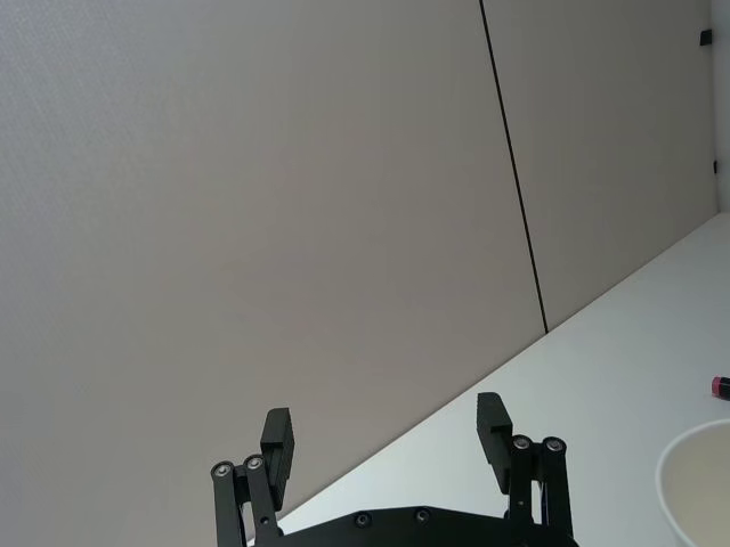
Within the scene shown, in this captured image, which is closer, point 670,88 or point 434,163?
point 434,163

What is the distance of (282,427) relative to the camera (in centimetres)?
16.4

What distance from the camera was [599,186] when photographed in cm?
52.8

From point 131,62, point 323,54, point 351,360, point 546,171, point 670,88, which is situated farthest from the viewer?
point 670,88

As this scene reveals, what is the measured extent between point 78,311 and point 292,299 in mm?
143

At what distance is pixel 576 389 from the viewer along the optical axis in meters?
0.41

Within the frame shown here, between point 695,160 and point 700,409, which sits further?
point 695,160

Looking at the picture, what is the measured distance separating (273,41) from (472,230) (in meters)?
0.24

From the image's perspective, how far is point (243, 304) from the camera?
333 millimetres

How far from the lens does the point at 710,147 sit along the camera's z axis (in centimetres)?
64.6

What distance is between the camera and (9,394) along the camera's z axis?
0.27 meters

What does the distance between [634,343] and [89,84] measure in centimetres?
51.2

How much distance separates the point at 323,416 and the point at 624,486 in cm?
22.8

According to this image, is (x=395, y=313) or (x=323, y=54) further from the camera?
(x=395, y=313)

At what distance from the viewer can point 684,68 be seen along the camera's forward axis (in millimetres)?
589

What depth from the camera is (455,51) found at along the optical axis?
1.327 feet

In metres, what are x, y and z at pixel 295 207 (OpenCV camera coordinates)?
(-0.055, -0.045, 0.346)

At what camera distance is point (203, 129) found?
0.30m

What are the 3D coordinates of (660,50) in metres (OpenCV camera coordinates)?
(0.368, -0.271, 0.556)

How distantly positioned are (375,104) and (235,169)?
0.13 m

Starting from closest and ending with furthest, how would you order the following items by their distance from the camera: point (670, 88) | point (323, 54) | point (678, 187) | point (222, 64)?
point (222, 64) → point (323, 54) → point (670, 88) → point (678, 187)

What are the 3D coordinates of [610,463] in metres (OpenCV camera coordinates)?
(0.180, 0.145, 0.329)

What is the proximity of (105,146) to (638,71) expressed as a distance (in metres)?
0.58
